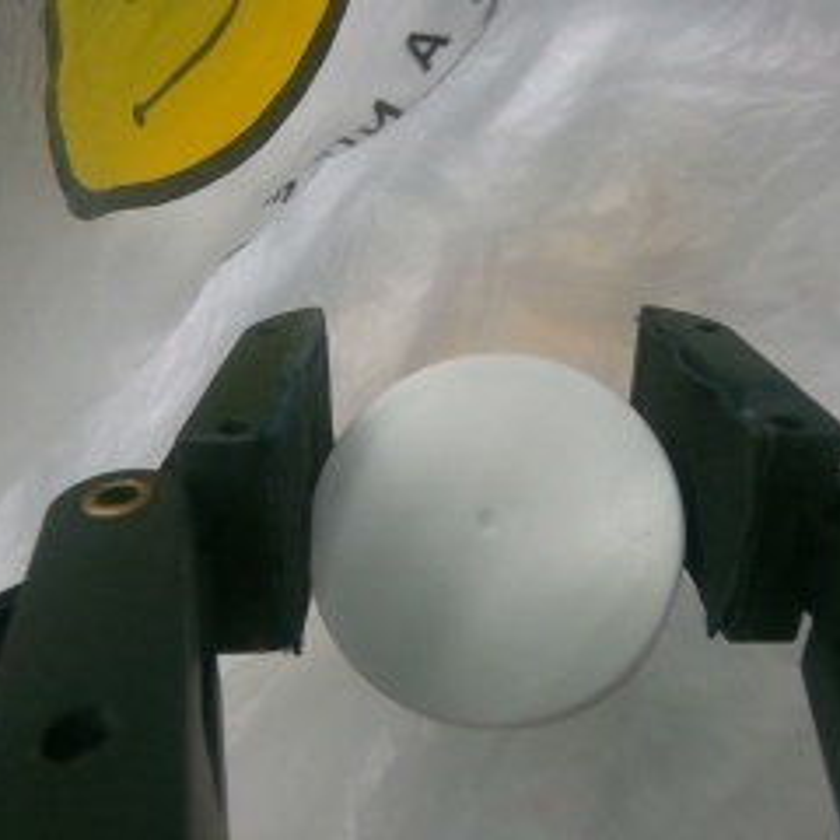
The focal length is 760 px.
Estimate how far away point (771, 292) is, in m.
0.18
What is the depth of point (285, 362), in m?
0.10
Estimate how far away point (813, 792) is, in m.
0.13
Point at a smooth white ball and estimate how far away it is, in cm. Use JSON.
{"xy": [495, 533], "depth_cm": 9.3}
